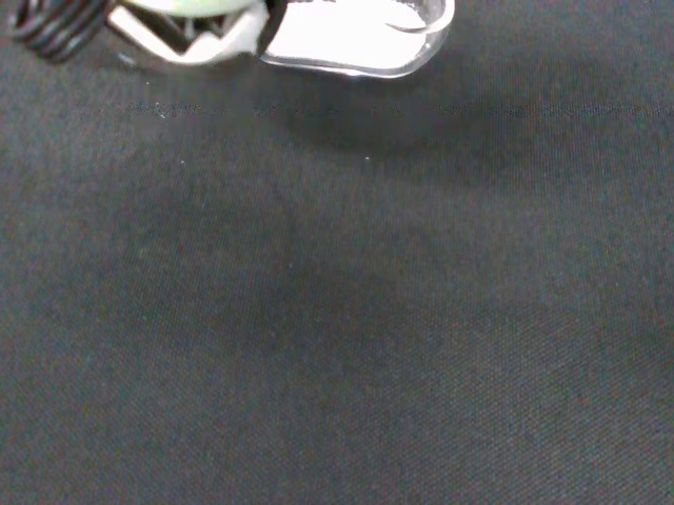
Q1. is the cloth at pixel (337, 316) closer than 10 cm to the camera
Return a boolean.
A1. False

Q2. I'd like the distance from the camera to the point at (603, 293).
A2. 14.1 cm.

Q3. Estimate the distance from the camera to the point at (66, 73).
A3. Close to 17.0 cm.

